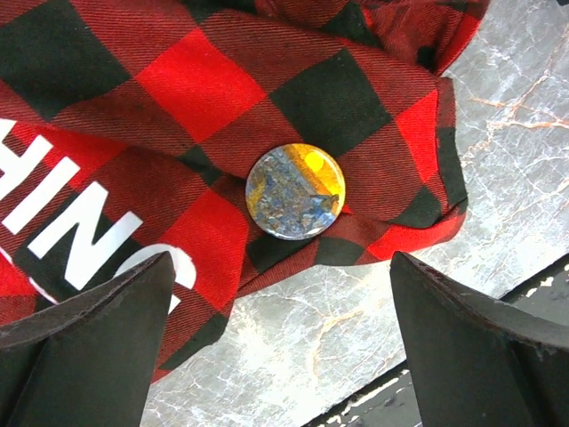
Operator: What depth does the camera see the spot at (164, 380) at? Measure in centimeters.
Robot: 21.8
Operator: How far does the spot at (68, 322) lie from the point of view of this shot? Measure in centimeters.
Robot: 8.3
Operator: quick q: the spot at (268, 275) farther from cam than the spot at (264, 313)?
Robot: nope
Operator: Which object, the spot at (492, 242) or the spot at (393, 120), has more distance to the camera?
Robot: spot at (492, 242)
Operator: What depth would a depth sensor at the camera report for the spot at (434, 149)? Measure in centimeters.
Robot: 17.8
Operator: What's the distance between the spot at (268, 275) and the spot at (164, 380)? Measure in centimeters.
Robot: 10.0
